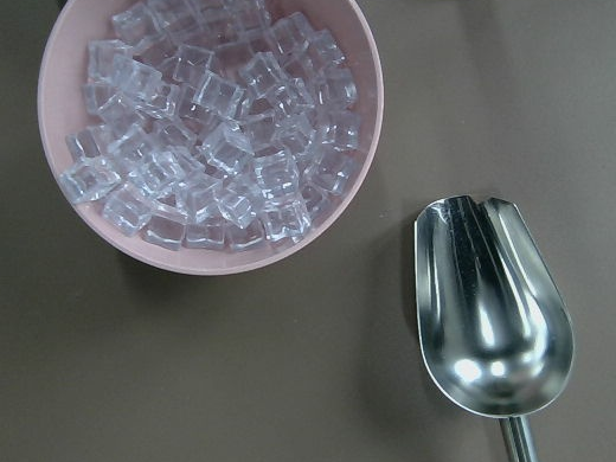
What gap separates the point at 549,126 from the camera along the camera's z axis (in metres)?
0.391

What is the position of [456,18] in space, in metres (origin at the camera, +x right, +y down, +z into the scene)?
(0.108, -0.154, 0.394)

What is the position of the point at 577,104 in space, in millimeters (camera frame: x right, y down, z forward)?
(192, -90, 389)

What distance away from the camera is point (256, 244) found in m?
0.342

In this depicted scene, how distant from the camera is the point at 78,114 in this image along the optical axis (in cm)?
34.0

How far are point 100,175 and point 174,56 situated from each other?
0.322 feet

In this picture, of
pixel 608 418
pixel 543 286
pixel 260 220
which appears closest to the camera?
pixel 260 220

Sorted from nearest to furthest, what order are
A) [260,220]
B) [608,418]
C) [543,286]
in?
[260,220], [543,286], [608,418]

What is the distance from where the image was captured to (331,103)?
1.143ft

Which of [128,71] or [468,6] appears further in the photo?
[468,6]

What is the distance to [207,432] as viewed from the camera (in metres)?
0.410

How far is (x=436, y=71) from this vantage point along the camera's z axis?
1.297 ft

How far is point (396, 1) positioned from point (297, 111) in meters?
0.122

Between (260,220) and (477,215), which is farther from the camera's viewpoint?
(477,215)

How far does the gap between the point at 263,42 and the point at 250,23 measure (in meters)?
0.015

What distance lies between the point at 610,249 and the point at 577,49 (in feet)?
0.475

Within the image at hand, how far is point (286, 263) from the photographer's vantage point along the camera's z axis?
0.405 m

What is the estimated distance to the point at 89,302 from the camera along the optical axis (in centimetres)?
41.5

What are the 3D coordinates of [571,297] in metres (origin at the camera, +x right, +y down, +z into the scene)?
(0.188, 0.048, 0.393)

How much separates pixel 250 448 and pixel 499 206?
25.0cm

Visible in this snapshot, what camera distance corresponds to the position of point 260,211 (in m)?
0.337

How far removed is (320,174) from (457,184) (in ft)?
0.387

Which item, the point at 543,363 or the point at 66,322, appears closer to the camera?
the point at 543,363
